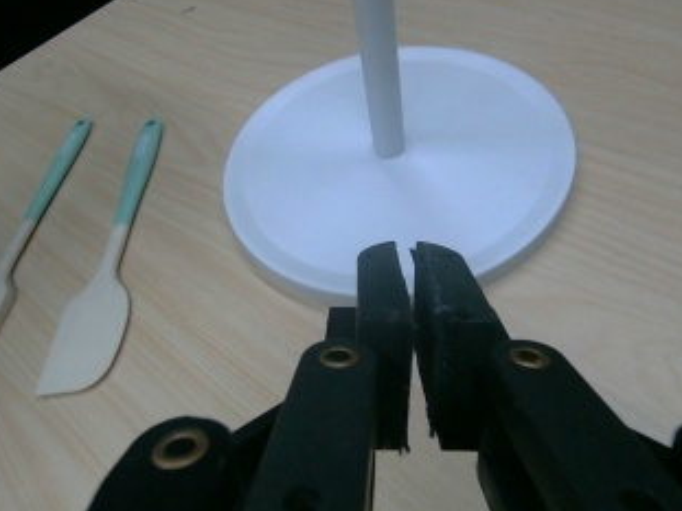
The distance from the camera to the spot at pixel (121, 229) is thirty centimetres.
The camera is separated from the spot at pixel (665, 207) by twenty-four centimetres.
The range from the camera to the spot at pixel (376, 145) is twenty-eight centimetres.
Of the spot at pixel (12, 106) and the spot at pixel (569, 338), the lower depth value goes to the spot at pixel (569, 338).
Relative to the camera, the spot at pixel (481, 104) sits at a depth of twenty-nine centimetres.
